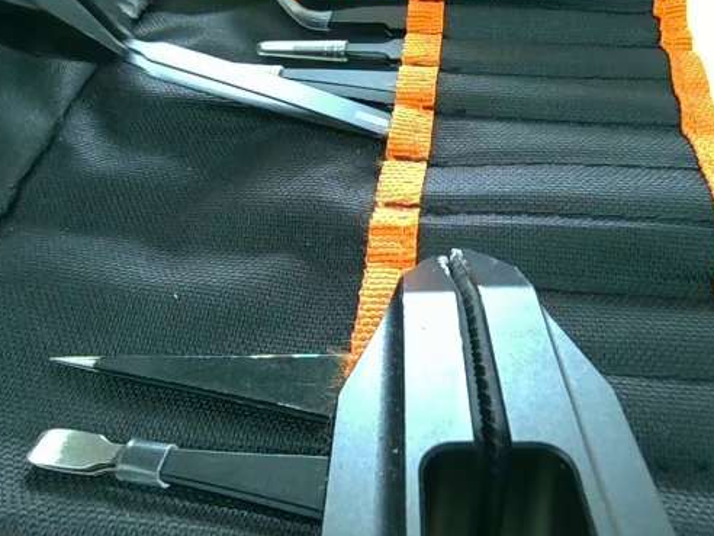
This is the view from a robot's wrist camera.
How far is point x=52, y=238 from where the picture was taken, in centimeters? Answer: roughly 13.2 cm
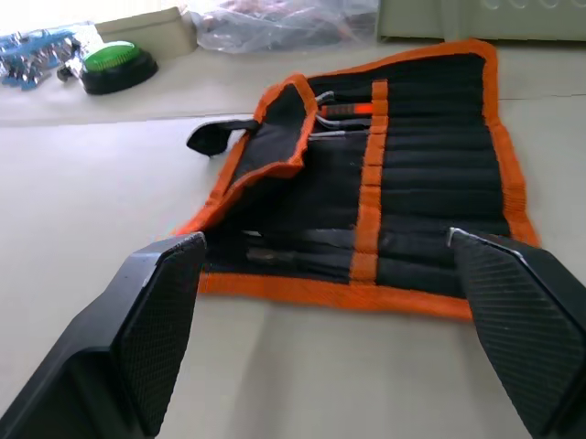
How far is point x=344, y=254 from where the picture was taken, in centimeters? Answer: roughly 14.8 cm
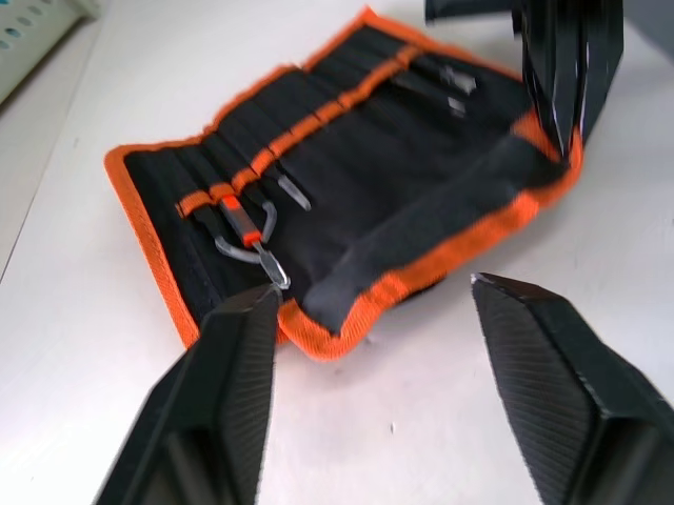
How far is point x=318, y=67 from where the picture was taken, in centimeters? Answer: roughly 26.9 cm
